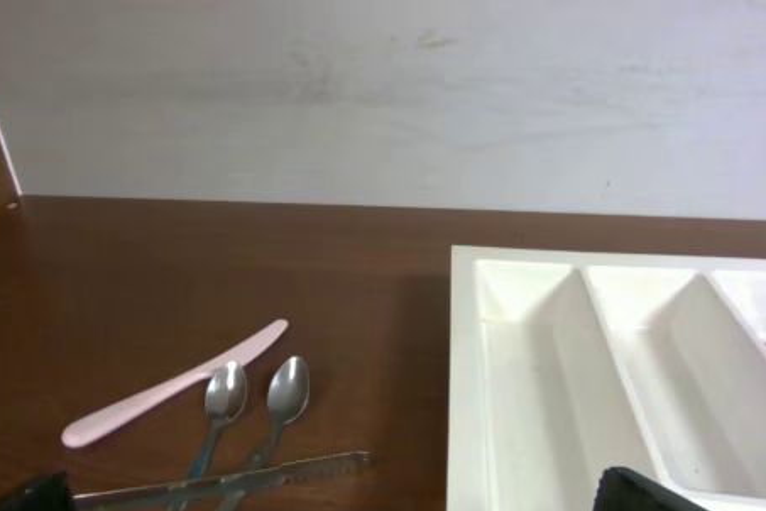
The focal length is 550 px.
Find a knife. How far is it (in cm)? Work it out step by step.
Pixel: (93, 425)
Endpoints: (63, 442), (283, 331)
Size in pixels = √((283 − 63)² + (442 − 331)²) = 246 px
Real size ≈ 16.7 cm
Depth = focal length × real size ÷ size in pixels = 550 × 16.7 ÷ 246 = 37.3 cm
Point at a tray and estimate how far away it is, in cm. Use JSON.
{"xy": [616, 371], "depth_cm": 30.4}
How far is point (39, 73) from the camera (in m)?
0.61
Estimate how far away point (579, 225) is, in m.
0.56
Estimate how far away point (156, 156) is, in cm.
63.7
